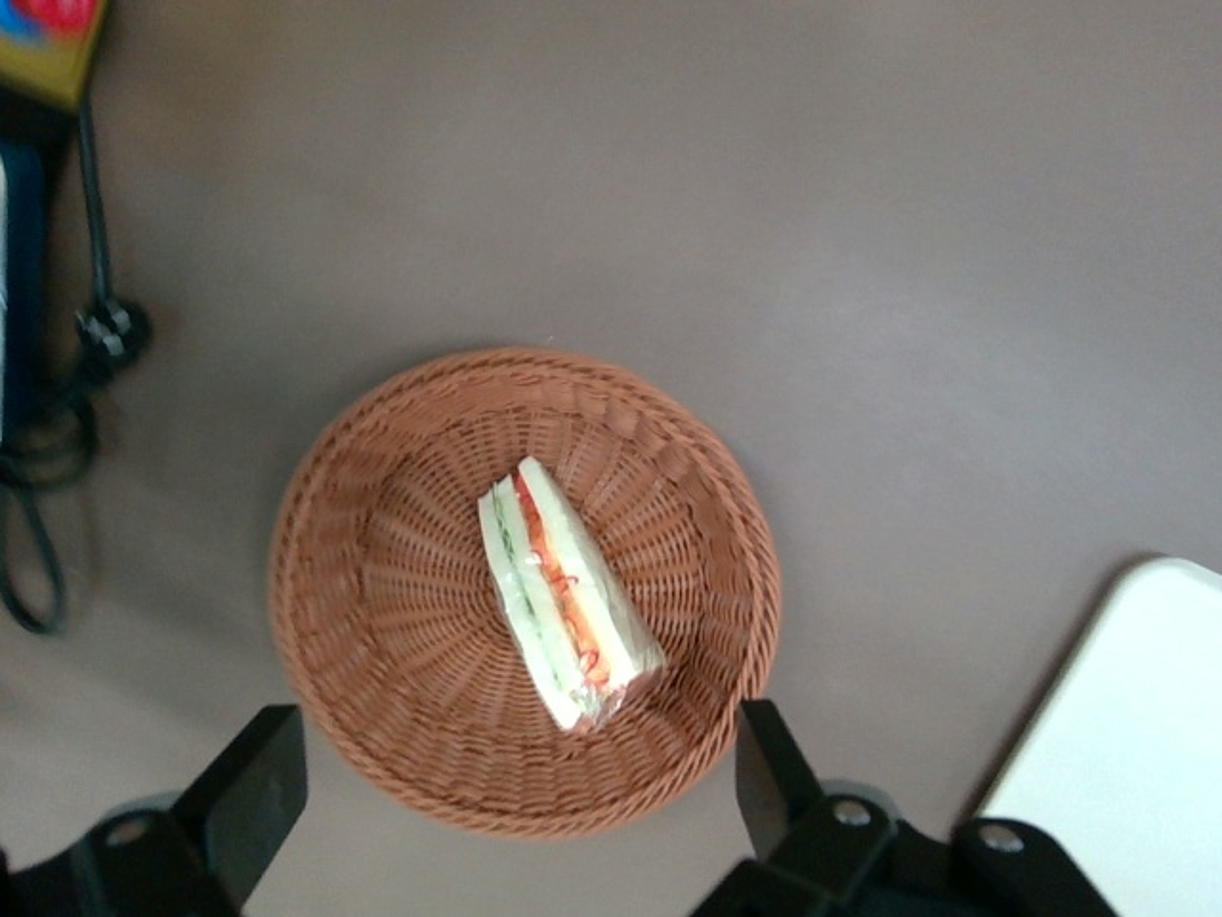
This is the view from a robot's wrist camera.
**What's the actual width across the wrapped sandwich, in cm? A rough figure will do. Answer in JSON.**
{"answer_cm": 6}

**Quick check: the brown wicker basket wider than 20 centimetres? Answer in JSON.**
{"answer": true}

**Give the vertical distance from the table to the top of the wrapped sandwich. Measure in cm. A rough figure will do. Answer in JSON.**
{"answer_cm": 13}

